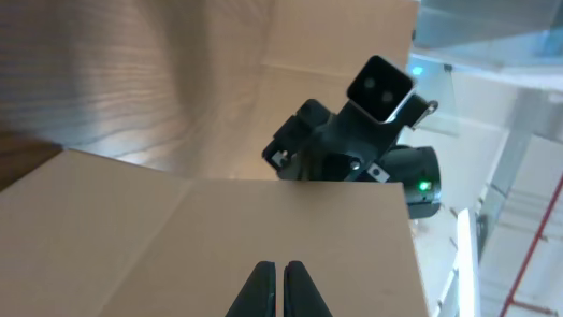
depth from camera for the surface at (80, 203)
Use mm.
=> Approximately 203 mm
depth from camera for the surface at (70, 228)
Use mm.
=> Approximately 184 mm
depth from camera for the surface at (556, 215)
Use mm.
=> Approximately 3160 mm
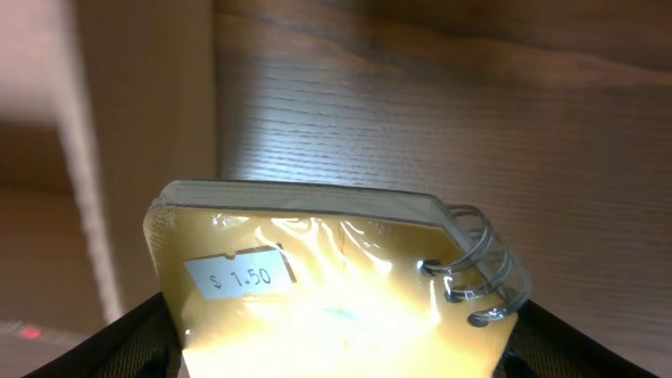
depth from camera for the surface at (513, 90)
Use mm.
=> Approximately 184 mm
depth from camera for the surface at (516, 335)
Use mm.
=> Approximately 73 mm
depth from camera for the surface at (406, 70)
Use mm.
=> Approximately 185 mm
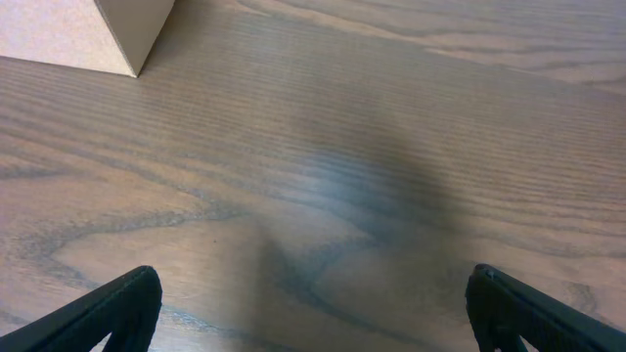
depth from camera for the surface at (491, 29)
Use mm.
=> Approximately 297 mm
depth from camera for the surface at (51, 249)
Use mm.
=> Approximately 170 mm
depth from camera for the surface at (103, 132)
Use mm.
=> Approximately 205 mm
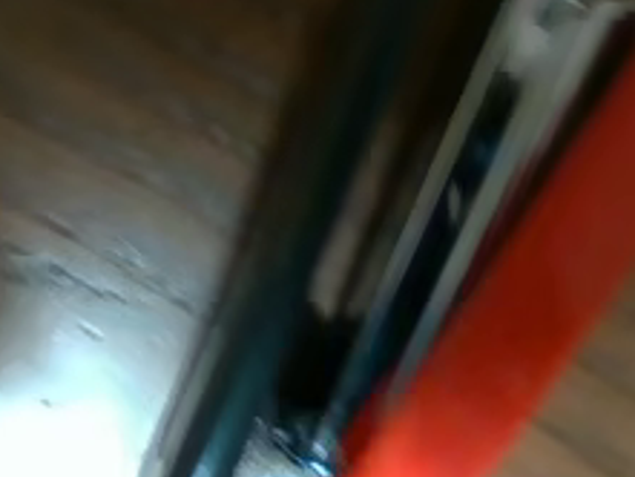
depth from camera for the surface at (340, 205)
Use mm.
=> Approximately 108 mm
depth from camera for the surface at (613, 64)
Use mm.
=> Approximately 92 mm
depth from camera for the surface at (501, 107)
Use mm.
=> Approximately 93 mm
